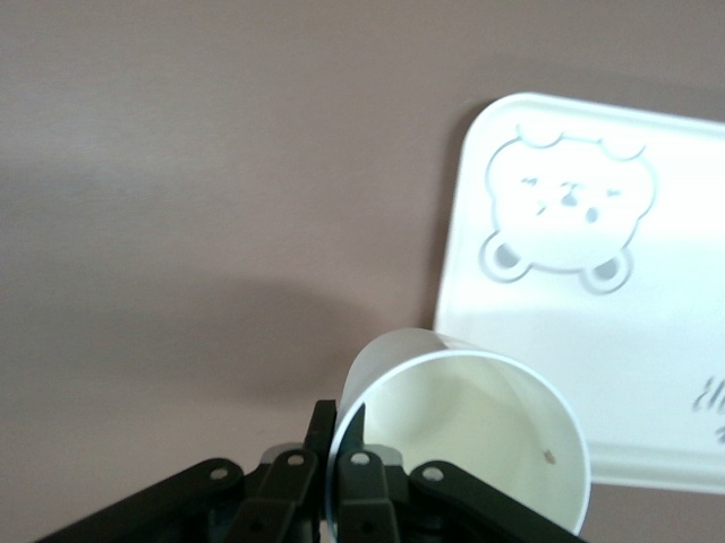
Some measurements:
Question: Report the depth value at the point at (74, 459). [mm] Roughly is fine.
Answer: 264

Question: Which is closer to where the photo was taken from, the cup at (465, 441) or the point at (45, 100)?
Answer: cup at (465, 441)

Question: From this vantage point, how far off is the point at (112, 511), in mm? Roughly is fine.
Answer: 98

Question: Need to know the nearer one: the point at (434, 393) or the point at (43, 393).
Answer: point at (434, 393)

